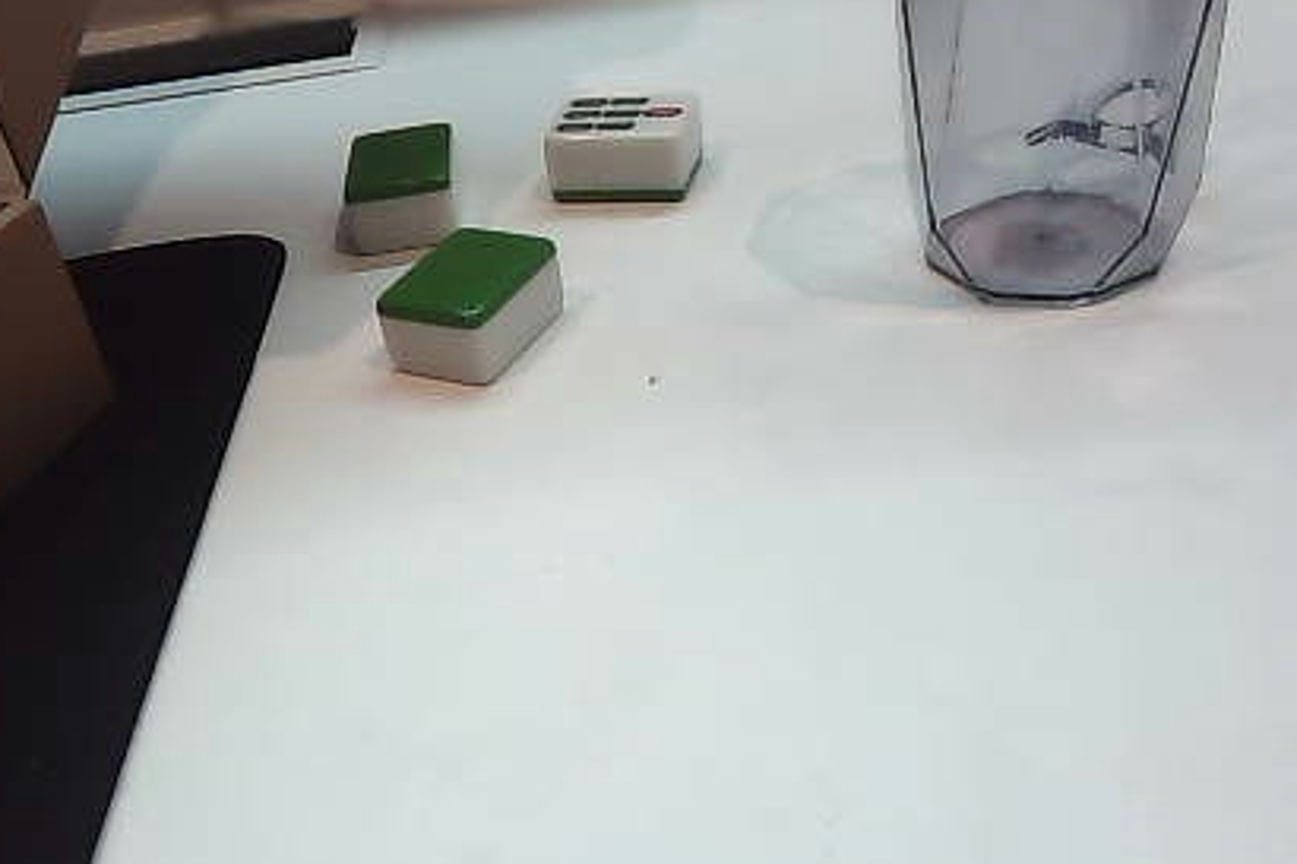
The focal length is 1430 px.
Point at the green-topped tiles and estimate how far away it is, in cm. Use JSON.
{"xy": [469, 302], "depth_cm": 37.3}
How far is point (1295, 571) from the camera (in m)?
0.283
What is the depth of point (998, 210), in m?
0.359
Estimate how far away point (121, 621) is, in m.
0.318
